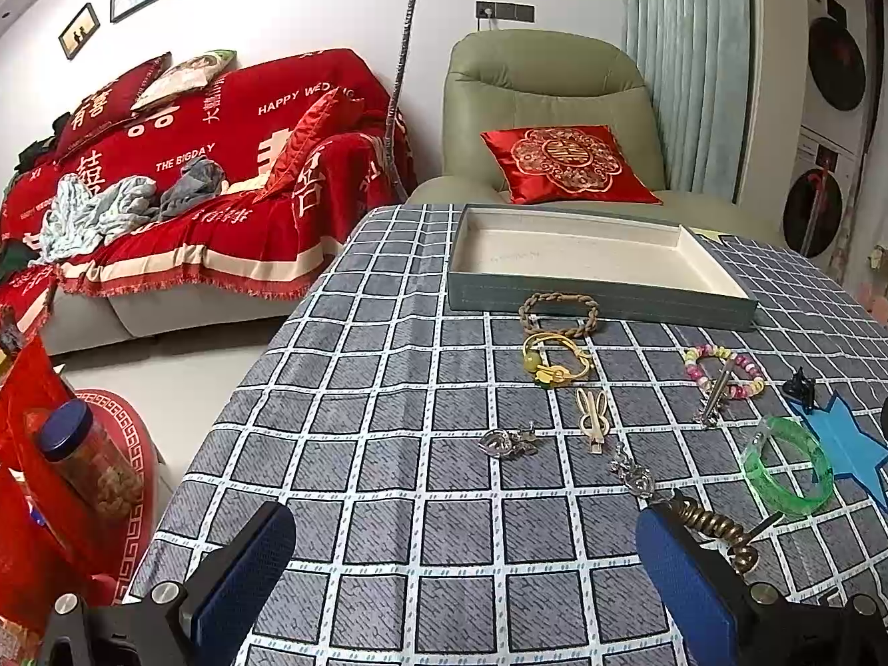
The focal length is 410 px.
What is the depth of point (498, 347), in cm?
30.5
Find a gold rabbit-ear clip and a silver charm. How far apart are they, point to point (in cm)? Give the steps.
Gold rabbit-ear clip: pixel (594, 419), depth ≈ 24.4 cm
Silver charm: pixel (505, 443), depth ≈ 23.2 cm
Difference in the image plane ≈ 5.8 cm
Depth difference = 24.4 − 23.2 = 1.2 cm
Total distance = √(difference in the image plane² + depth difference²) = √(5.8² + 1.2²) = 5.9 cm
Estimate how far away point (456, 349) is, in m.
0.305
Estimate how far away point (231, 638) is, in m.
0.064
